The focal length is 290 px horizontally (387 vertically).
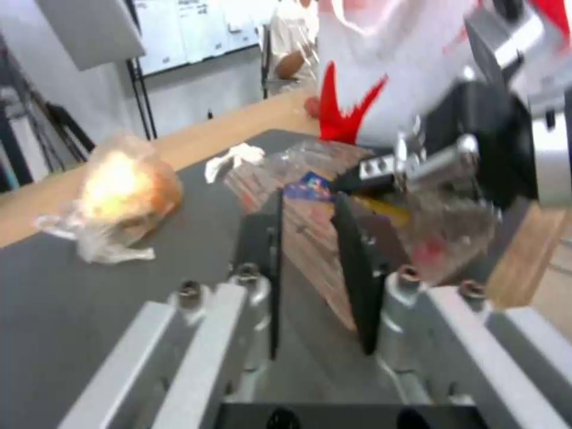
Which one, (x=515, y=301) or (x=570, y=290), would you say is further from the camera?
(x=570, y=290)

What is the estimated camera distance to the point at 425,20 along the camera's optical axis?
0.260m

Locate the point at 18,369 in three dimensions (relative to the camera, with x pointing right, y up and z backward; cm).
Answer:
(-17.5, -7.6, -18.8)

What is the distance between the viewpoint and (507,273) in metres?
0.167

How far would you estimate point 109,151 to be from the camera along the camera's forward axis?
29.5 centimetres

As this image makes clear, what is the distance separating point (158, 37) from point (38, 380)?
2661 mm

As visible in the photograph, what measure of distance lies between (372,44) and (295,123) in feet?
0.813

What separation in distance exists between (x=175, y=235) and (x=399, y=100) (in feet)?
0.841

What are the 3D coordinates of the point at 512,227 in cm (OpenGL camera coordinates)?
(15.3, -0.6, -19.3)

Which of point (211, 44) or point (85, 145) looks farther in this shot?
point (211, 44)

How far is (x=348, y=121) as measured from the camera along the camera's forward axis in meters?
0.372

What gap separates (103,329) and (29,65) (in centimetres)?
260.3

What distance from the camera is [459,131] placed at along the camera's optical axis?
0.504ft

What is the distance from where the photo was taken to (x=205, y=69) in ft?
9.305

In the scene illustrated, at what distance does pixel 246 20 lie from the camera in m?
2.881

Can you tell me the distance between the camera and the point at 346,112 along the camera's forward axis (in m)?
0.368

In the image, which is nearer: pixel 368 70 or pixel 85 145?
pixel 368 70

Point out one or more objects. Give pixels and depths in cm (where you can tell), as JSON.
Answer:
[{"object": "clear clamshell tray", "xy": [309, 221]}, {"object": "white tissue wad", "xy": [235, 158], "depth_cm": 38.3}]
